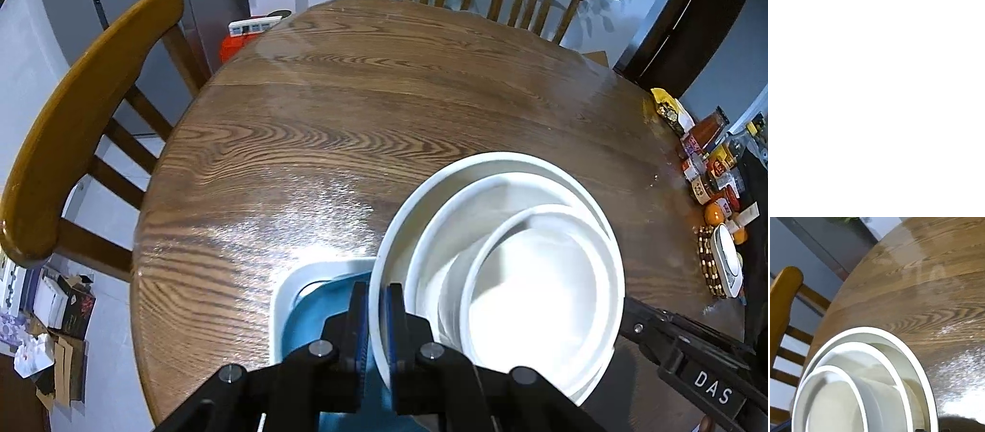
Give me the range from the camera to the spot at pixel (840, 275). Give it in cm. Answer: About 122.6 centimetres
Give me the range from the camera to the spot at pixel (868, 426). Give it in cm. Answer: About 9.8 centimetres
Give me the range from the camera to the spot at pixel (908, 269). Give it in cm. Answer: About 42.0 centimetres
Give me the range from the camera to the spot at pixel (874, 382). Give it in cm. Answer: About 12.2 centimetres
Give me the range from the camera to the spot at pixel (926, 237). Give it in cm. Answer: About 46.5 centimetres
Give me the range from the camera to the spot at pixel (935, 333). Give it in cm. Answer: About 28.4 centimetres
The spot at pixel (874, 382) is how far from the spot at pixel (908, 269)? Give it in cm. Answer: About 33.4 centimetres
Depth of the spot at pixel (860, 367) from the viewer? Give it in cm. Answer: About 14.6 centimetres
